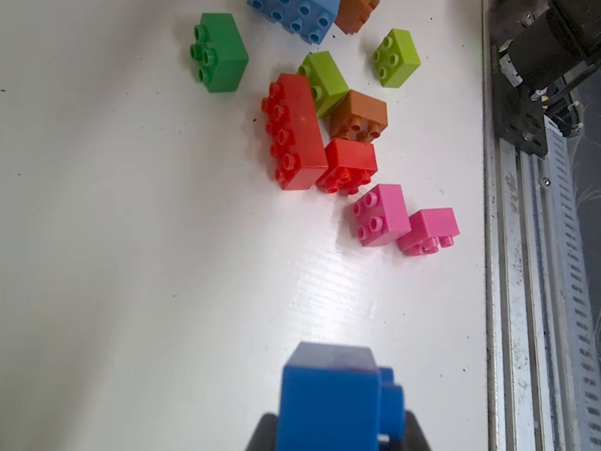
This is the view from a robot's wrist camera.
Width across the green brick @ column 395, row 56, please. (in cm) My estimate is 3.7 centimeters.
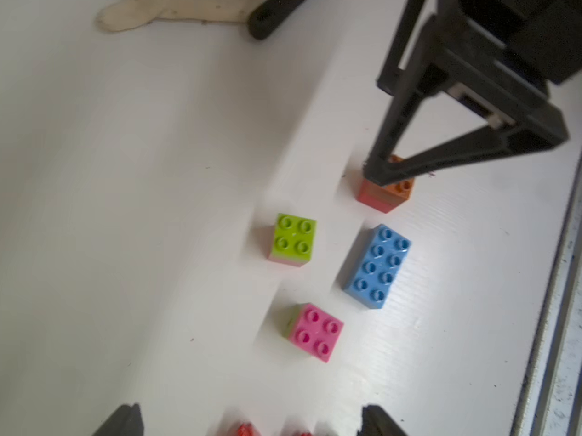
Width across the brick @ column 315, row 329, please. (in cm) My estimate is 3.7 centimeters.
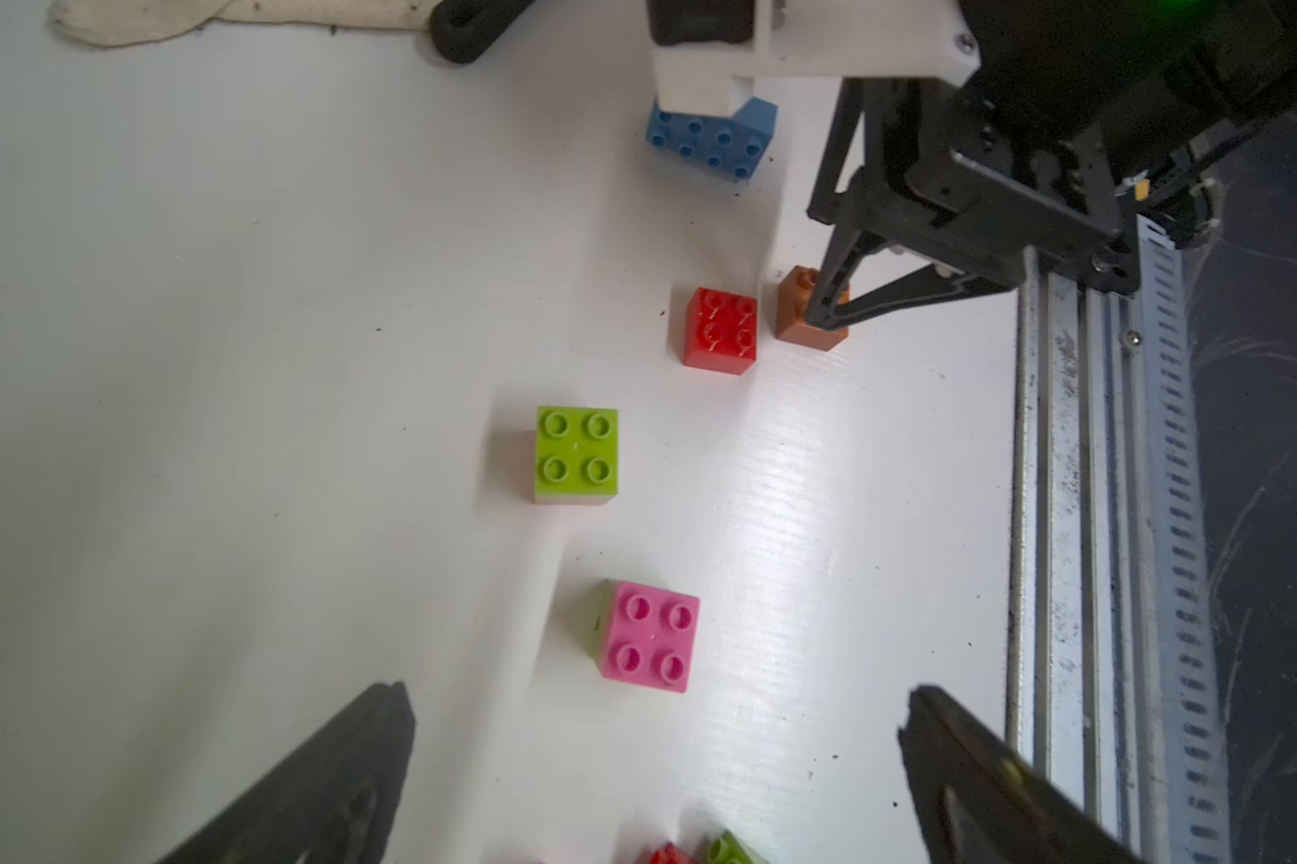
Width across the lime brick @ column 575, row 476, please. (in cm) My estimate is 3.1 centimeters.
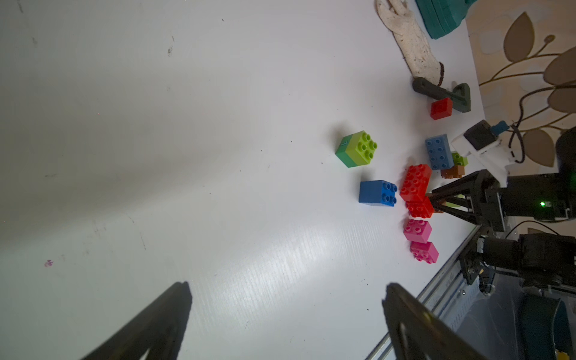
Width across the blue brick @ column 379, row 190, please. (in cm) My estimate is 3.4 centimeters.
